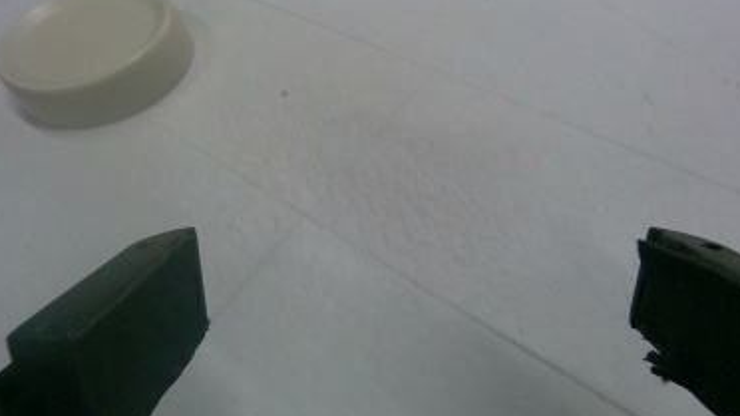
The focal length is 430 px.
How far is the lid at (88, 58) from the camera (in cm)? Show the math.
True span ≈ 7.8 cm
Endpoints: (16, 95), (178, 14)
Span in pixels = √((178 − 16)² + (95 − 14)²) = 181 px
Distance from the camera = focal length × true span ÷ span in pixels = 430 × 7.8 ÷ 181 = 18.5 cm
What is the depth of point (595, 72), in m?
0.192
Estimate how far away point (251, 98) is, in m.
0.196
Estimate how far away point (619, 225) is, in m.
0.153
